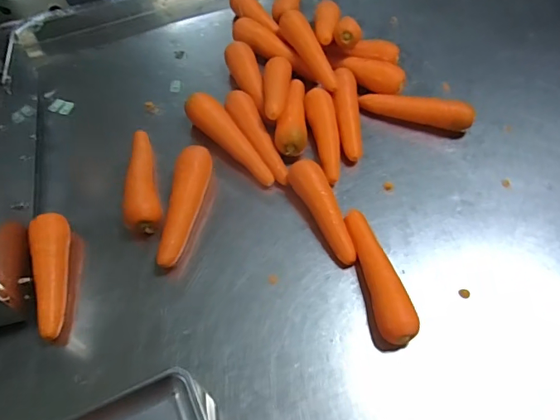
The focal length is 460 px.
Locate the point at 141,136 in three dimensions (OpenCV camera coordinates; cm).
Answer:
(-20.8, -11.1, 69.7)

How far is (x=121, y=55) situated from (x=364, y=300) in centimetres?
60.7

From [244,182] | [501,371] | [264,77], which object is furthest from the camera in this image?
[264,77]

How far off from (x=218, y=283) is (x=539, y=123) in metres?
0.539

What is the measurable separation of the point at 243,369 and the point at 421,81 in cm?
53.5

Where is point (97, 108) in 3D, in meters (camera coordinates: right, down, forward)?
(-0.300, -0.166, 0.763)

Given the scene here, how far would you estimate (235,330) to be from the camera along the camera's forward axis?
564 mm

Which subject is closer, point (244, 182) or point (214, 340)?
point (214, 340)

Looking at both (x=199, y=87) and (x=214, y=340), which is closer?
(x=214, y=340)

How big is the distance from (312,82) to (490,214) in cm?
34.2

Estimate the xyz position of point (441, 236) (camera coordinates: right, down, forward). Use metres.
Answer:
(0.214, 0.035, 0.607)

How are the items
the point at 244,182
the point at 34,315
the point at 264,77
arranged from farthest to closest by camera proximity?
the point at 264,77 → the point at 244,182 → the point at 34,315

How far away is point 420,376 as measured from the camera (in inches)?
20.34

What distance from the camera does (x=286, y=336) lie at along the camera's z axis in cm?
55.6

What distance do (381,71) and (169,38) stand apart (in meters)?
0.396

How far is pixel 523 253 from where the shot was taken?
58.5cm

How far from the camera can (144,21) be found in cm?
88.2

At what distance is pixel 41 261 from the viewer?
1.896 feet

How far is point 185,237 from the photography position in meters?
0.608

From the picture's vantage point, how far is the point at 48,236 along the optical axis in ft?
1.919

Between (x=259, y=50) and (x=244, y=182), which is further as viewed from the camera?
(x=259, y=50)

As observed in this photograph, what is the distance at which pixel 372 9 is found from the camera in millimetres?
875

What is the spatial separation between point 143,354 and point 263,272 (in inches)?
6.79
